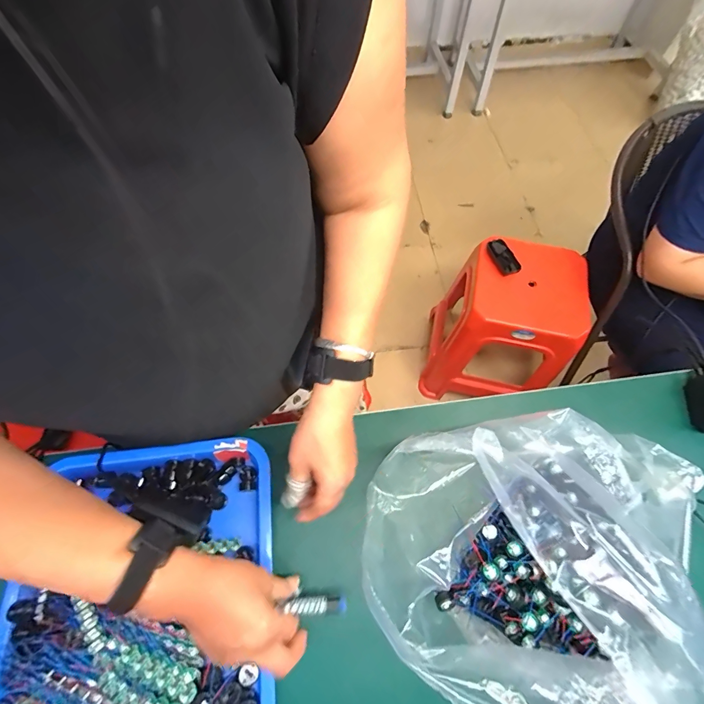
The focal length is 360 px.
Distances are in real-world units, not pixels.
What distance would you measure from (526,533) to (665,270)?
2.553 feet

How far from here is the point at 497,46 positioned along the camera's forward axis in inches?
85.06

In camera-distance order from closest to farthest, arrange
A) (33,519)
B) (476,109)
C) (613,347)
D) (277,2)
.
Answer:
(277,2)
(33,519)
(613,347)
(476,109)

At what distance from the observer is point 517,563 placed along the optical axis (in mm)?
387

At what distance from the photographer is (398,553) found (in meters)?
0.38

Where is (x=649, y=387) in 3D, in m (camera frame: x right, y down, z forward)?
(0.453, 0.053, 0.550)

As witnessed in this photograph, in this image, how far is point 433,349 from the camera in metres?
1.28

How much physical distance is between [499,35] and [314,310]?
271.9 cm

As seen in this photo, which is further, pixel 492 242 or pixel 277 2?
pixel 492 242

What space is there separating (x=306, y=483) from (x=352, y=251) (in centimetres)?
24.1

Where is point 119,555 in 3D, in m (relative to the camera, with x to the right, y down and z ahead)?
(-0.187, 0.163, 0.291)

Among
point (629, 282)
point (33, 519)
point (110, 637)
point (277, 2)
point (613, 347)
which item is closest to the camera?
point (277, 2)

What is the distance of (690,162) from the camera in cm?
72.5

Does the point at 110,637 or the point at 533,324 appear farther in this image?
the point at 533,324

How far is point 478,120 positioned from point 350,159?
2349 millimetres

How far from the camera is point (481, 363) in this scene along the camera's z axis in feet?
5.09

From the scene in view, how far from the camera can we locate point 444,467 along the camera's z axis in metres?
0.46

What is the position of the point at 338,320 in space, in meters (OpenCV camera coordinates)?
(-0.013, -0.030, 0.343)

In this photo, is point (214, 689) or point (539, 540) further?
point (214, 689)

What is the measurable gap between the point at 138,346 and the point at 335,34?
261 mm

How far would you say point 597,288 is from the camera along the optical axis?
1033mm

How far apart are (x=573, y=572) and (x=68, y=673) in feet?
1.53

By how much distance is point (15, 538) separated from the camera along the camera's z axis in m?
0.25
